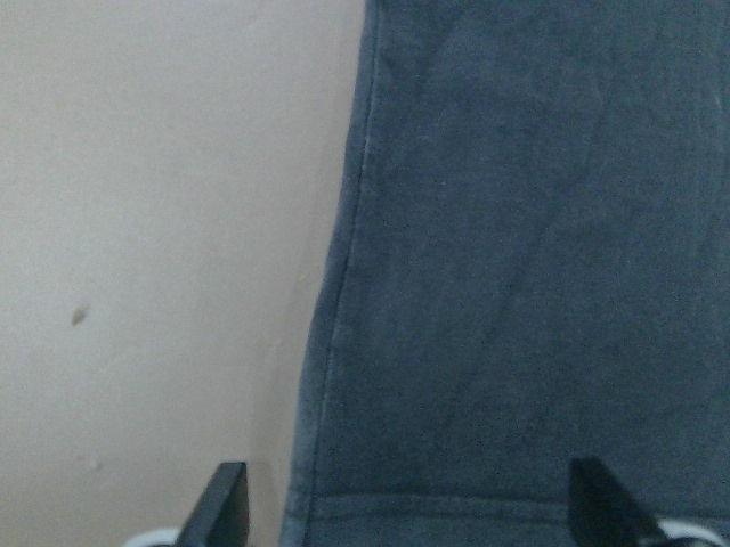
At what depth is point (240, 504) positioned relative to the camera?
13.3 cm

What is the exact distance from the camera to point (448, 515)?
199 millimetres

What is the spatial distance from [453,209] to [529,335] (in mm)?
61

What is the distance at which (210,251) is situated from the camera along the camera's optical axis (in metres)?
0.20

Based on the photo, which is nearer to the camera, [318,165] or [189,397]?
[189,397]

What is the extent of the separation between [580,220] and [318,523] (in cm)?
16.2

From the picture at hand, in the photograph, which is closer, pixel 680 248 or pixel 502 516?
pixel 502 516

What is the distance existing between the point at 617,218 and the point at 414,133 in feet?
0.32

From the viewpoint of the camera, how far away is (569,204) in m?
0.23

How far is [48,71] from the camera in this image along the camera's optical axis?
0.20 meters

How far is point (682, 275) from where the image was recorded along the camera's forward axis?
0.24 metres

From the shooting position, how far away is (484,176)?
0.746 feet

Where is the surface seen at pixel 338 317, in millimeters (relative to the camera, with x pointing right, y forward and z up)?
(-10, 203, -16)

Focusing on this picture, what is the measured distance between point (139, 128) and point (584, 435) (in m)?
0.21

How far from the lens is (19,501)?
174 mm

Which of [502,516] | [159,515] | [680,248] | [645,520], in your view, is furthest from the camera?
[680,248]

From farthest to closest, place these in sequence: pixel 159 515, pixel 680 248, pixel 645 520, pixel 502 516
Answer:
1. pixel 680 248
2. pixel 502 516
3. pixel 159 515
4. pixel 645 520

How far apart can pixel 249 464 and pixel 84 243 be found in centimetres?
9.9

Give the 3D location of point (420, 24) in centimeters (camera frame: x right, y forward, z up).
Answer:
(2.4, 23.0, 10.9)

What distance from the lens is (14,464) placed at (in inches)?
6.91

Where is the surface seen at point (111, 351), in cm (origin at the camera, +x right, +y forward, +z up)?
(-9.0, 18.8, -2.7)

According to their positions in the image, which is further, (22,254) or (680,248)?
(680,248)

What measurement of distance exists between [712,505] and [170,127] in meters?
0.27
